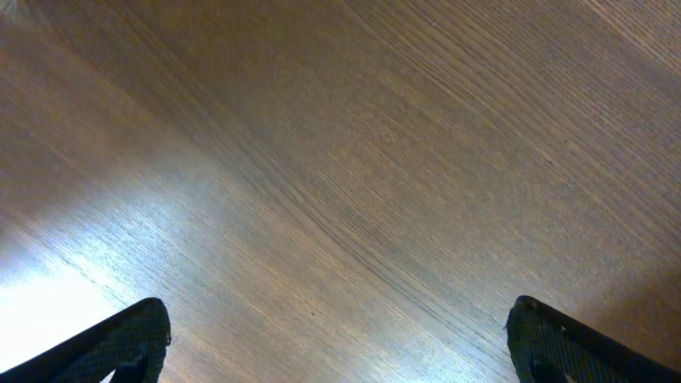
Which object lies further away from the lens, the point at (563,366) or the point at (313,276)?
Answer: point at (313,276)
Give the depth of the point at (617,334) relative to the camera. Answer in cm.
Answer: 29.7
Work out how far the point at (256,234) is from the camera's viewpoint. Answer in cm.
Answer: 32.8
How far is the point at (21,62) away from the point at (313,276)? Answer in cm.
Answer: 34.6
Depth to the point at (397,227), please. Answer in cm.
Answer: 30.6
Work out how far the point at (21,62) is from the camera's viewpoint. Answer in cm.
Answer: 32.8
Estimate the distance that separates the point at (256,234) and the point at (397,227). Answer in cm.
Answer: 13.2
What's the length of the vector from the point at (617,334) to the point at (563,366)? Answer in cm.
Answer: 30.6
